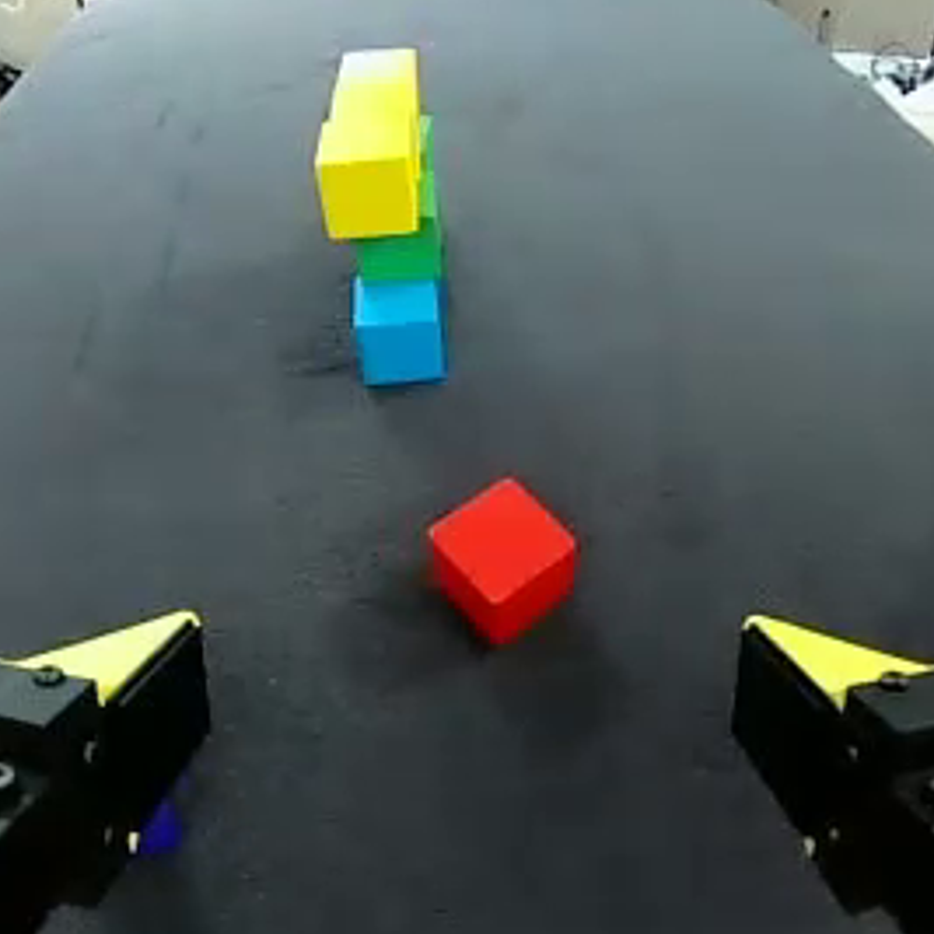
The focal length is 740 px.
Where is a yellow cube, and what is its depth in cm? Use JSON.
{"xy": [369, 152], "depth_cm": 22.7}
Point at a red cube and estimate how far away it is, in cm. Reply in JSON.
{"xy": [498, 550], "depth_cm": 19.5}
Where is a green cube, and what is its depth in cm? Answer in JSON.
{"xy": [407, 257], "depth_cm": 26.4}
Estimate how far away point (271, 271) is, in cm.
32.9
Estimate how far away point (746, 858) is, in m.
0.153
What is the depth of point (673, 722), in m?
0.183
